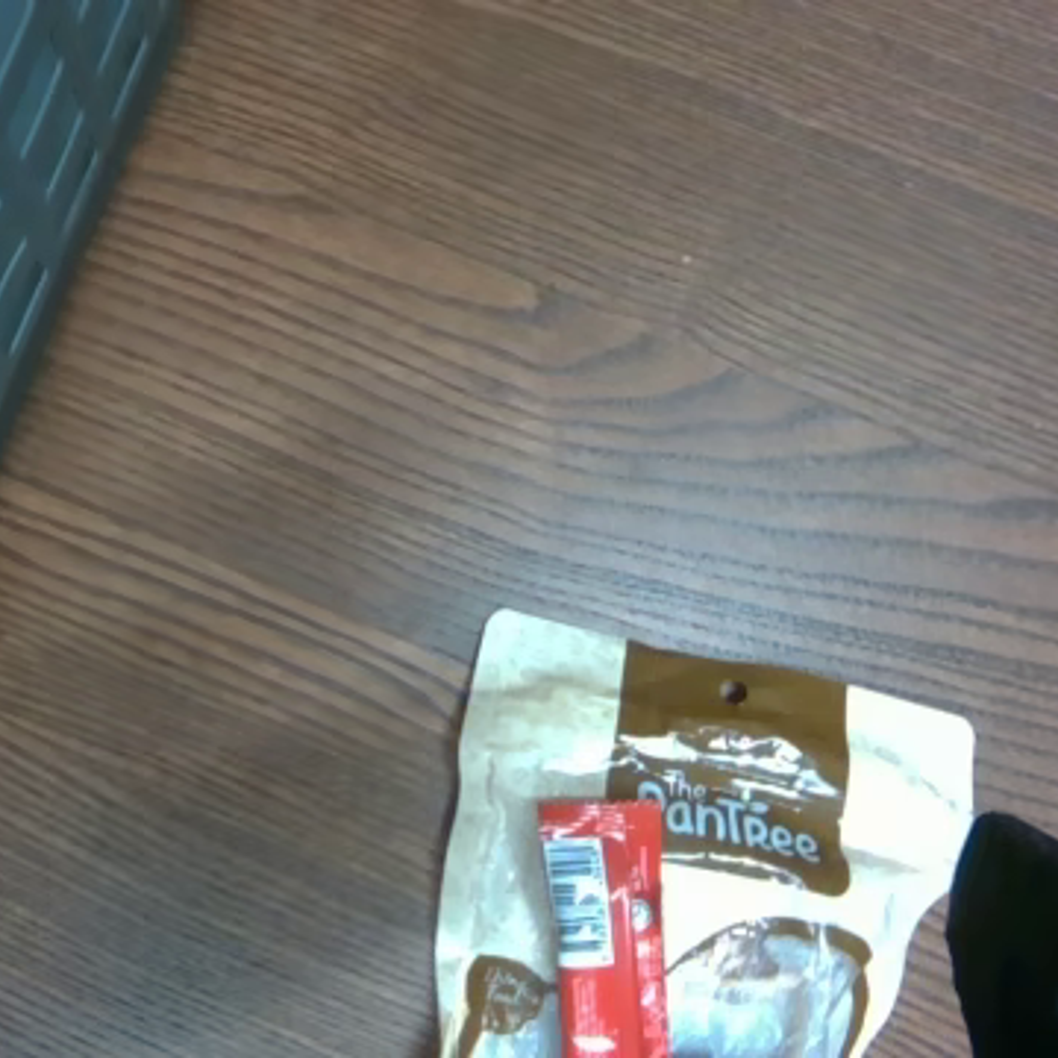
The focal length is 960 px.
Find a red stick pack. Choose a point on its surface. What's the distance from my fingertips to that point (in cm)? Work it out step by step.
Where the fingertips would meet: at (421, 869), depth ≈ 9.5 cm
Red stick pack: at (598, 836), depth ≈ 26.0 cm
Ahead = object depth - fingertip depth = 26.0 - 9.5 = 16.5 cm
Right of the fingertips ≈ 4.6 cm
Down from the fingertips ≈ 4.9 cm
Straight-line distance = √(ahead² + right² + down²) = √(16.5² + 4.6² + 4.9²) = 17.8 cm
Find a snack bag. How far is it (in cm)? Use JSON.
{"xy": [809, 777], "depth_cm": 27.7}
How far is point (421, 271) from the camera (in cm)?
31.0
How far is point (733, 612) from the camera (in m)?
0.300
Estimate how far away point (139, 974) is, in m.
0.282
